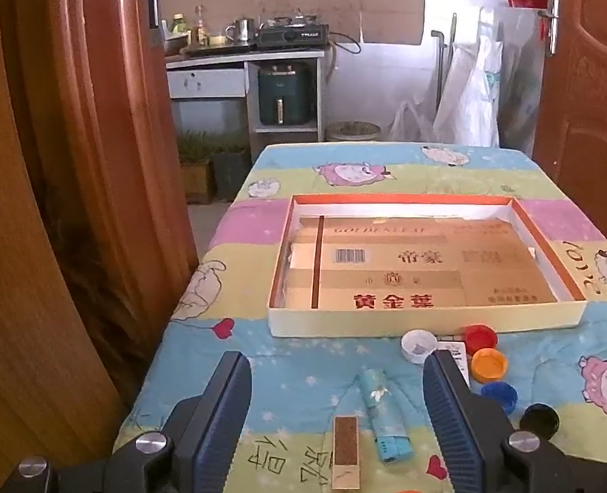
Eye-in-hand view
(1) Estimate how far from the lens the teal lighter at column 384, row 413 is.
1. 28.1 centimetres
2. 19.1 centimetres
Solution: 1
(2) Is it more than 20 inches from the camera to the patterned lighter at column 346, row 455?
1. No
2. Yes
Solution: 1
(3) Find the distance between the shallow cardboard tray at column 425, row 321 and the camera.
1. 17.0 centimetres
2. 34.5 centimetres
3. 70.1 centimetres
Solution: 2
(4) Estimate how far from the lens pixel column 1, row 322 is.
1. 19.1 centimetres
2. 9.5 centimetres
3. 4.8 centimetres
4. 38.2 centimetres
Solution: 1
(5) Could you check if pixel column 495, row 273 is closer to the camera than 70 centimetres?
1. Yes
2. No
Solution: 1
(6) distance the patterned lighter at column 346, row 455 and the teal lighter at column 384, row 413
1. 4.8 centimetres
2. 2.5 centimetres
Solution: 1
